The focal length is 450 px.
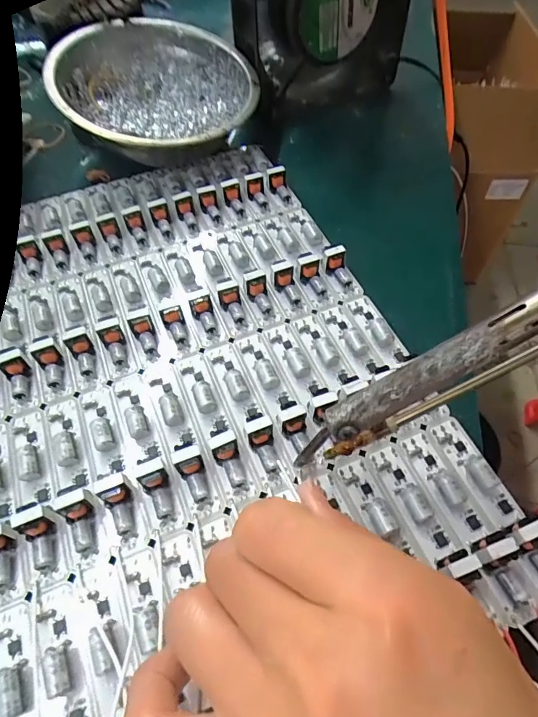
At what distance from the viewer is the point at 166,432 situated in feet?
0.624

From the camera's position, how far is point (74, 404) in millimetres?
200

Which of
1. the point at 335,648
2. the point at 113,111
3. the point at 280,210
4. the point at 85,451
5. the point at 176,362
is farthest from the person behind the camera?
the point at 113,111

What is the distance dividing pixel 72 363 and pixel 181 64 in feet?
0.823

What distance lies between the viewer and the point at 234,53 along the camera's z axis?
12.27 inches

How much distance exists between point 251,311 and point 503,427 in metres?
0.959

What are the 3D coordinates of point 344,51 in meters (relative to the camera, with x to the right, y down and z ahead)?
(0.055, -0.224, 0.326)

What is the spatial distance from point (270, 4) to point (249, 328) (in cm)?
24.1

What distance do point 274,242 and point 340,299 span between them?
5.4cm

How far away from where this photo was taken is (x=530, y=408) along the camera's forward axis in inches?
39.50

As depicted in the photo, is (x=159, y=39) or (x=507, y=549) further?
(x=159, y=39)

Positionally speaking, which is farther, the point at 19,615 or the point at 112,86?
the point at 112,86

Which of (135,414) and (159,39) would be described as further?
(159,39)

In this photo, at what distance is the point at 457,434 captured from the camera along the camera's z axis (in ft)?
0.628

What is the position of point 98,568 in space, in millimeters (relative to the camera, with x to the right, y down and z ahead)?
(-62, 77, 163)

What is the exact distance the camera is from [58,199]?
0.926 feet

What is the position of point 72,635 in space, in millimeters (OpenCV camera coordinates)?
(-66, 94, 151)

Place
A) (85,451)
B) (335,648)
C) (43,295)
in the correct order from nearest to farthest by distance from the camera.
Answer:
(335,648), (85,451), (43,295)

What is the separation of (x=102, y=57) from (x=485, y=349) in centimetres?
32.2

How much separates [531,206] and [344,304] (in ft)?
4.464

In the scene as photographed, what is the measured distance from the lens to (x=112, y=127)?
0.980ft

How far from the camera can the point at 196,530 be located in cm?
17.0

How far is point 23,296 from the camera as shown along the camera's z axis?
0.774ft
